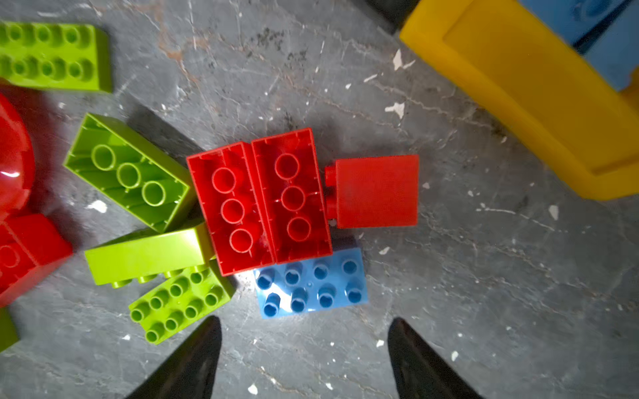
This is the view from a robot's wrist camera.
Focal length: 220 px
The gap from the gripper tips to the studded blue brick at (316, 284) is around 3.4 centimetres.
